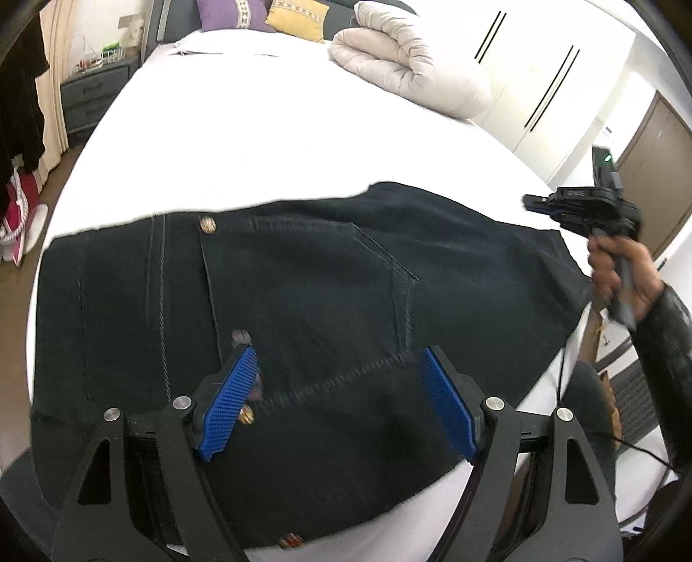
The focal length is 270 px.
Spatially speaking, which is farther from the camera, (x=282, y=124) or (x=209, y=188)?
(x=282, y=124)

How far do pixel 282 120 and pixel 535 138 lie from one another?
2.793 metres

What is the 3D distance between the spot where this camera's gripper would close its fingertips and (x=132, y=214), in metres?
0.264

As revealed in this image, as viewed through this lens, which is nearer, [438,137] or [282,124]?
[282,124]

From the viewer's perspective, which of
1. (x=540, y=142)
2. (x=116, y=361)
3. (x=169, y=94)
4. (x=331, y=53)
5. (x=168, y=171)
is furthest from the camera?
(x=540, y=142)

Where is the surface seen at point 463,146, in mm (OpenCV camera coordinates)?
(433, -471, 764)

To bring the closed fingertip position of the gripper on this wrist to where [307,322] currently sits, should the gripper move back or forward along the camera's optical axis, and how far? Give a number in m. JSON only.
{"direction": "forward", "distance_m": 0.035}

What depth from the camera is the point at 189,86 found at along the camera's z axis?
46.2 cm

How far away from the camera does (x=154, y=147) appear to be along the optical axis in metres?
0.290

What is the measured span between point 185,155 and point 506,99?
3.109 meters

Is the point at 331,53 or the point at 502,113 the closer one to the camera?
the point at 331,53

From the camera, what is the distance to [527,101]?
1.743 metres

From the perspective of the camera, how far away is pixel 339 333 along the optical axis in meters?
0.167

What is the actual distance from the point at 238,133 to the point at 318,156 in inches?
5.58

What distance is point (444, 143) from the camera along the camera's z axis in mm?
688

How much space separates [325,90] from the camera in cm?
67.6

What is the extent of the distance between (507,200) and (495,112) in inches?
98.45

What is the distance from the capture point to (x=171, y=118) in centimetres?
34.9

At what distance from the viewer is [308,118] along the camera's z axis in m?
0.477

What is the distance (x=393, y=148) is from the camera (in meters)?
0.510

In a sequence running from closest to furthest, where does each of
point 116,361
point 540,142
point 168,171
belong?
1. point 116,361
2. point 168,171
3. point 540,142

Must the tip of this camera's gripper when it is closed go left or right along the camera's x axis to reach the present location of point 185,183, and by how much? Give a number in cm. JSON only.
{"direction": "left", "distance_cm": 18.5}

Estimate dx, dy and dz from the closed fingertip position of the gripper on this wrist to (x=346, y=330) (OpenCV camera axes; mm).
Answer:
(5, -3, 40)

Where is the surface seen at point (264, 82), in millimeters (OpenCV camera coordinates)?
(-214, -576, 586)

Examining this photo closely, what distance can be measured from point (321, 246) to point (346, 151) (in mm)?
306

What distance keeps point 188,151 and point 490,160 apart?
956 millimetres

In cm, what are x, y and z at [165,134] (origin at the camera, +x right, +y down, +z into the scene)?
(-28.3, -24.1, 31.5)
